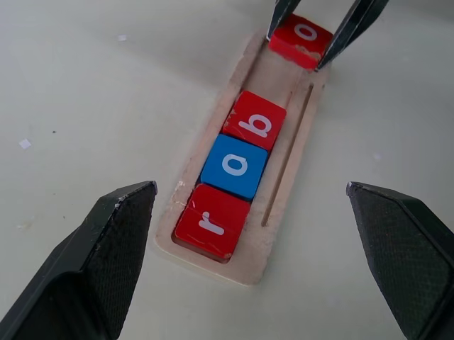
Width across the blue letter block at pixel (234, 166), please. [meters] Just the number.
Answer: 0.030
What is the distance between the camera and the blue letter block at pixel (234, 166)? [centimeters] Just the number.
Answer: 15.2
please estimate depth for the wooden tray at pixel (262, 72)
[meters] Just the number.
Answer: 0.189
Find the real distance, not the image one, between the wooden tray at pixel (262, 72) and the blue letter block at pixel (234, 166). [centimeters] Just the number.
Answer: 7.7
